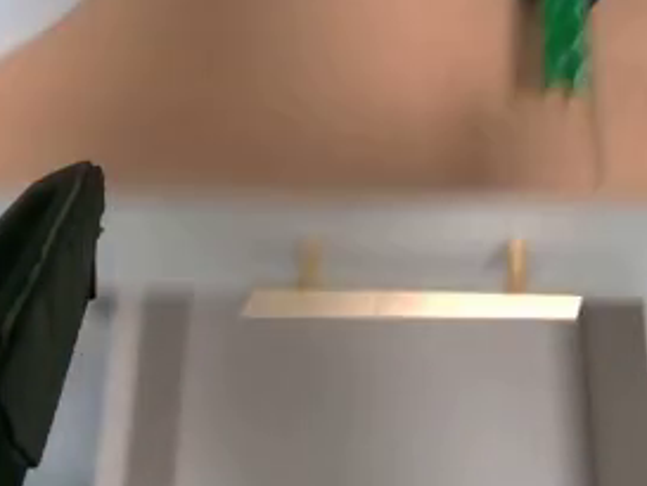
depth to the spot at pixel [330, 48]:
26.5 cm
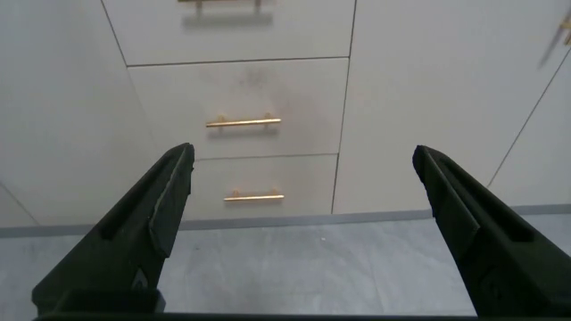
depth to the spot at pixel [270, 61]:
52.7 cm
